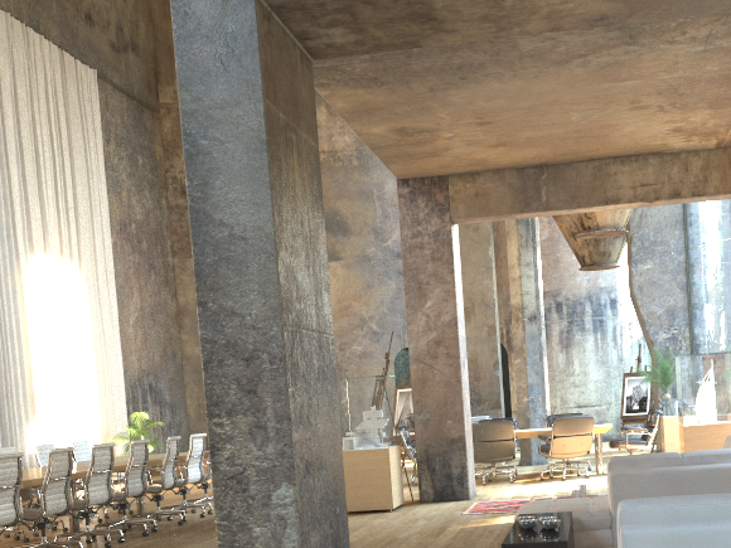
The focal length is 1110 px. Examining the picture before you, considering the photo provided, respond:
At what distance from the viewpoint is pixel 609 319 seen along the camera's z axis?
2624cm

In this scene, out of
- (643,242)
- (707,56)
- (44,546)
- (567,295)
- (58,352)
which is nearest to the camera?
(707,56)

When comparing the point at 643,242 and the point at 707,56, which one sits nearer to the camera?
the point at 707,56

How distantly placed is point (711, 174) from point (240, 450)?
875 centimetres

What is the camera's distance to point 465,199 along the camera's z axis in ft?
43.9

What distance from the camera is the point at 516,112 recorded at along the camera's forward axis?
10829 mm

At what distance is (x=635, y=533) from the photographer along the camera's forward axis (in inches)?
171

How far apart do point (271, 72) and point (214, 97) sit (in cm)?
34

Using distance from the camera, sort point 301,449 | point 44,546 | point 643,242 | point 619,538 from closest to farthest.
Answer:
point 619,538
point 301,449
point 44,546
point 643,242

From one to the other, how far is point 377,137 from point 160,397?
16440mm

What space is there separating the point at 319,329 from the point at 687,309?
13.8 m

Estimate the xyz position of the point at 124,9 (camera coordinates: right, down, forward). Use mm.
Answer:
(-5481, -5904, 27549)

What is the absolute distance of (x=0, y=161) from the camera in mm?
20546

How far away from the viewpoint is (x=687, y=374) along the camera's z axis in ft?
184

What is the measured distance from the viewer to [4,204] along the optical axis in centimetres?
2043

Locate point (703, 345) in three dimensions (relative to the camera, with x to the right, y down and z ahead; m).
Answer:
(7.60, 1.56, 24.64)

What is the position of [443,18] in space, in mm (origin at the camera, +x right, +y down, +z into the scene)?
(431, -1359, 6382)

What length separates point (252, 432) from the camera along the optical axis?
568 centimetres

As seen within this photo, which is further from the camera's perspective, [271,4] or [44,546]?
[44,546]

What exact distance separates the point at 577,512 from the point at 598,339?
19.0 m

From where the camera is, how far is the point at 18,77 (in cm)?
2159

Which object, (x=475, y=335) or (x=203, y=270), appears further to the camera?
(x=475, y=335)

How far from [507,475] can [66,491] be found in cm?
820
